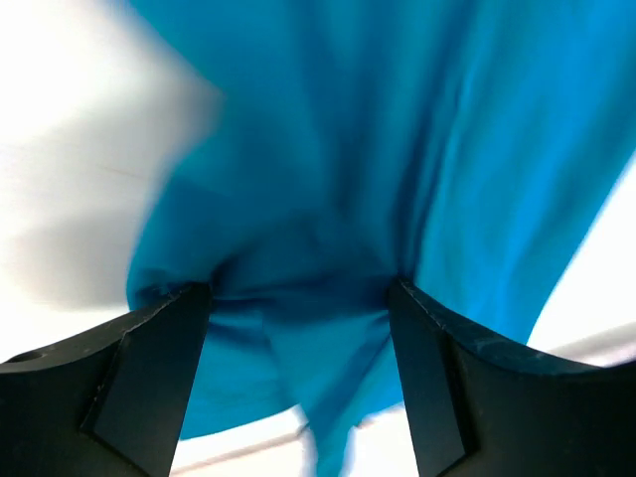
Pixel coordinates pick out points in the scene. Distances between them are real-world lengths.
(1) how far away is pixel <532, 346> from pixel <319, 169>
Solution: 190 millimetres
(2) What's the camera depth reading for pixel <84, 106>?
Solution: 96 millimetres
(3) Determine the distance from pixel <269, 81> to pixel <22, 459>.
Solution: 92 millimetres
(4) Pixel <71, 175> is it farther from camera than pixel <532, 346>? Yes or no?
Solution: no
(5) How far does pixel <269, 81> lie from the point of view of this shot?
Solution: 100 millimetres
(6) Between pixel <71, 175> and pixel <84, 106>, how far is it?
Solution: 21 millimetres
(7) Is the camera closer to pixel <22, 459> than to pixel <336, 309>? Yes or no?
Solution: yes
(8) Is the gap between the camera and pixel <319, 169> smaller than 200 millimetres? Yes or no?
Solution: yes
